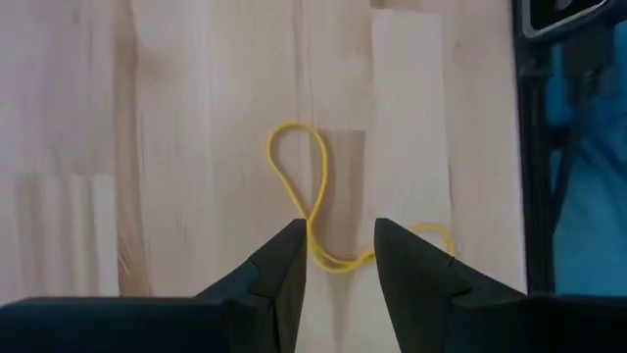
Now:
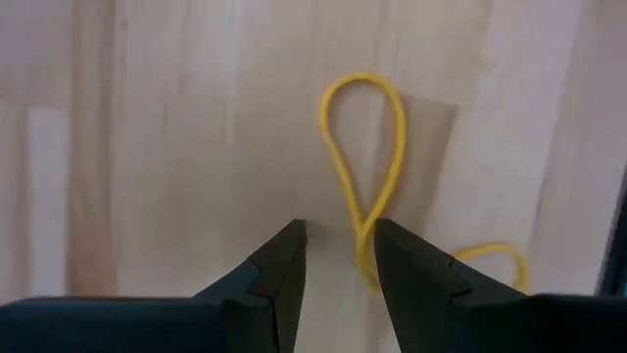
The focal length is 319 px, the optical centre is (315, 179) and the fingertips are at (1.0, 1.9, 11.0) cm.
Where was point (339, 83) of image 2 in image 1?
[276, 130]
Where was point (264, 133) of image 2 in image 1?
[231, 170]
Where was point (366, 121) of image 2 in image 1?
[299, 151]
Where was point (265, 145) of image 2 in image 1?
[234, 177]
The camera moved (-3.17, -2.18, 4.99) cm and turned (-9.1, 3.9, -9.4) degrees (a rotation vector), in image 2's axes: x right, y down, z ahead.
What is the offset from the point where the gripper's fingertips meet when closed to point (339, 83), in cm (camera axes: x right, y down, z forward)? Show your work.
In image 1: (276, 130)
Lens distortion: small
Corrected for the turn = (276, 130) rotated by (9.1, -3.9, 9.4) degrees = (265, 68)
Parallax in x = 265 - 339 = -74 px
Pixels from centre = 265 - 315 = -50 px
Depth = (focal length × move right - pixels from centre × move ahead) / parallax = (319 × (-3.17) - (-50) × 4.99) / (-74) = (-1011.23 - (-249.5)) / (-74) = -761.73 / (-74) = 10.3 cm
Right of the camera = (x - centre x) × depth / focal length = (339 - 315) × 10.3 / 319 = 0.8 cm
Down from the camera = (y - centre y) × depth / focal length = (83 - 179) × 10.3 / 319 = -3.1 cm
From the fingertips = (right, down, depth) - fingertips = (0.8, -3.1, 10.3) - (1.0, 1.9, 11.0) = (-0.2, -5.0, -0.7) cm
Between the fingers? no
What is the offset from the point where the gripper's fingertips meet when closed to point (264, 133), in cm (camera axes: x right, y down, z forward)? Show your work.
In image 1: (231, 170)
Lens distortion: small
Corrected for the turn = (231, 170) rotated by (9.1, -3.9, 9.4) degrees = (212, 102)
Parallax in x = 212 - 264 = -52 px
Pixels from centre = 212 - 315 = -103 px
Depth = (focal length × move right - pixels from centre × move ahead) / parallax = (319 × (-3.17) - (-103) × 4.99) / (-52) = (-1011.23 - (-513.97)) / (-52) = -497.26 / (-52) = 9.6 cm
Right of the camera = (x - centre x) × depth / focal length = (264 - 315) × 9.6 / 319 = -1.5 cm
Down from the camera = (y - centre y) × depth / focal length = (133 - 179) × 9.6 / 319 = -1.4 cm
From the fingertips = (right, down, depth) - fingertips = (-1.5, -1.4, 9.6) - (1.0, 1.9, 11.0) = (-2.5, -3.3, -1.4) cm
Between the fingers? no
